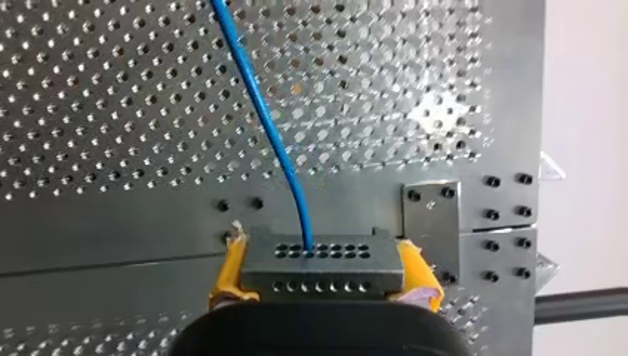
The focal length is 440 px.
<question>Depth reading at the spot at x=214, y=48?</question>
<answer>Approximately 36.5 cm</answer>
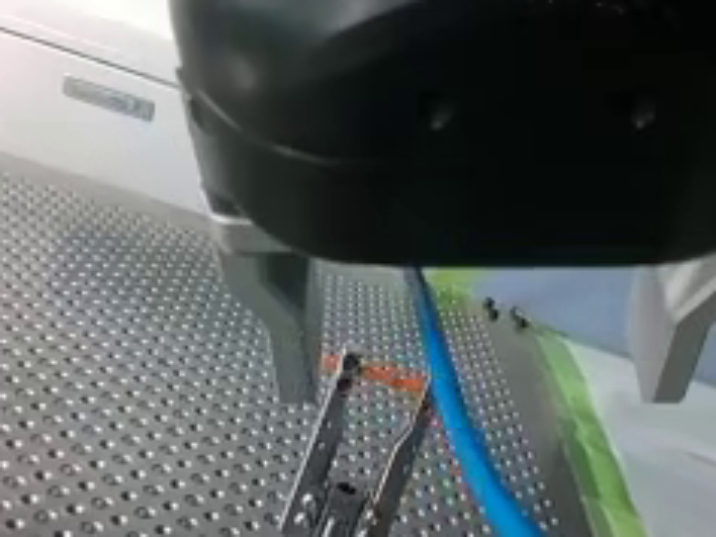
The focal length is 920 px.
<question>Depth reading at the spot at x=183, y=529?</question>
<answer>Approximately 43.1 cm</answer>
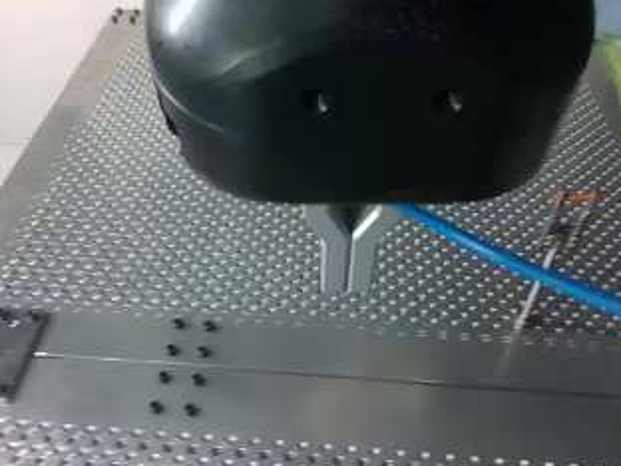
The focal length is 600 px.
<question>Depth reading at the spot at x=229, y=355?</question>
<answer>Approximately 56.0 cm</answer>
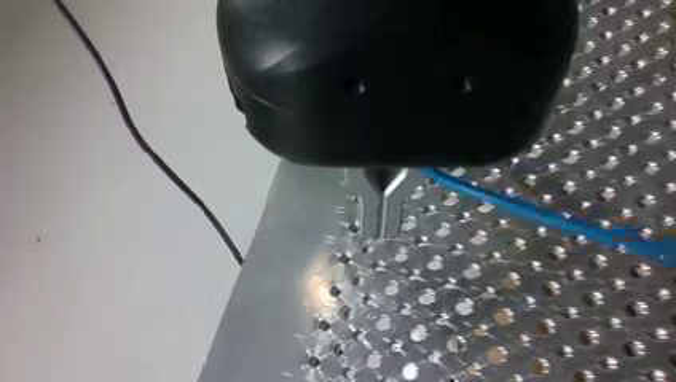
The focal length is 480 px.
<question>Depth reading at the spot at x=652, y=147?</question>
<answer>Approximately 27.1 cm</answer>
